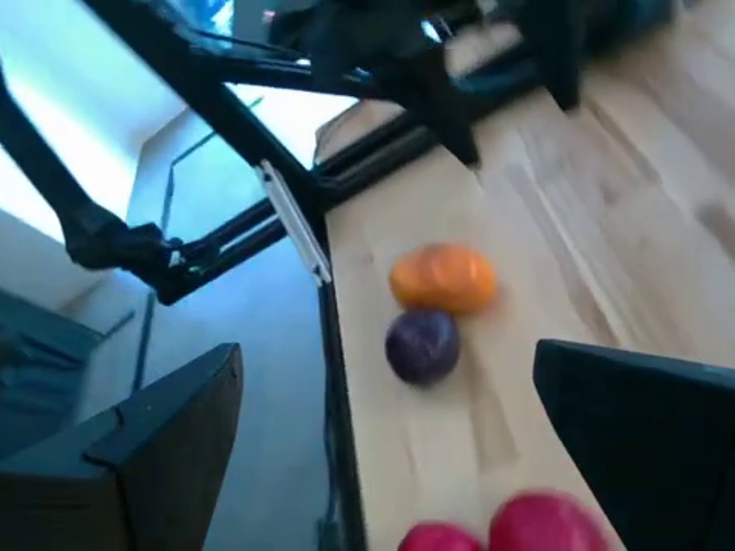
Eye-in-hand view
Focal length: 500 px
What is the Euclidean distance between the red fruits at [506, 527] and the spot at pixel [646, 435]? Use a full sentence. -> A string stretched from the red fruits at [506, 527] to the spot at pixel [646, 435] would measure 250 mm.
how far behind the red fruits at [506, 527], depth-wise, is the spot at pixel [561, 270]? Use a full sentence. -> The range offset of the spot at pixel [561, 270] beyond the red fruits at [506, 527] is 123 mm.
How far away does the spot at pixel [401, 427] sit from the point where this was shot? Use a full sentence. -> The spot at pixel [401, 427] has a depth from the camera of 412 mm.
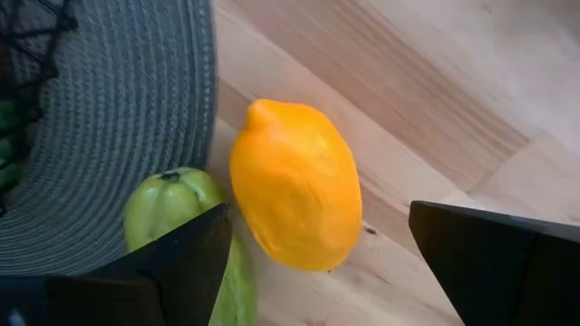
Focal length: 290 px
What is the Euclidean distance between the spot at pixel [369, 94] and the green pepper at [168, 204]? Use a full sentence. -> A string stretched from the spot at pixel [369, 94] to the green pepper at [168, 204] would measure 97 mm.
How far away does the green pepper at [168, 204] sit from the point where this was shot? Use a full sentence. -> The green pepper at [168, 204] has a depth from the camera of 113 mm.
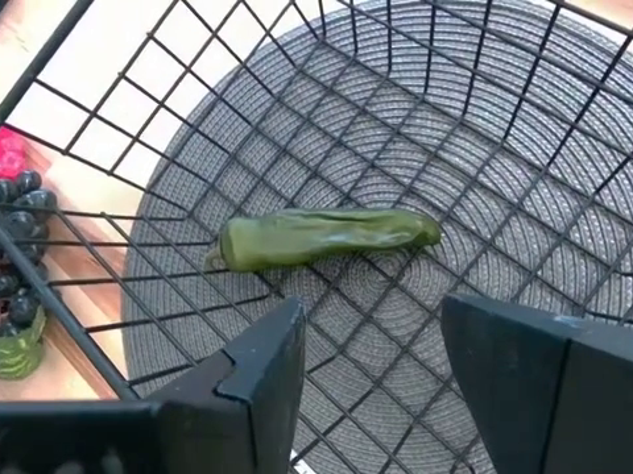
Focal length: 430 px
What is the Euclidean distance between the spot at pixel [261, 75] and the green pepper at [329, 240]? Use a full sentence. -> A string stretched from the spot at pixel [261, 75] to the green pepper at [329, 240] would measure 145 mm.
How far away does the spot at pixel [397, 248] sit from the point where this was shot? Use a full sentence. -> The spot at pixel [397, 248] has a depth from the camera of 240 mm.
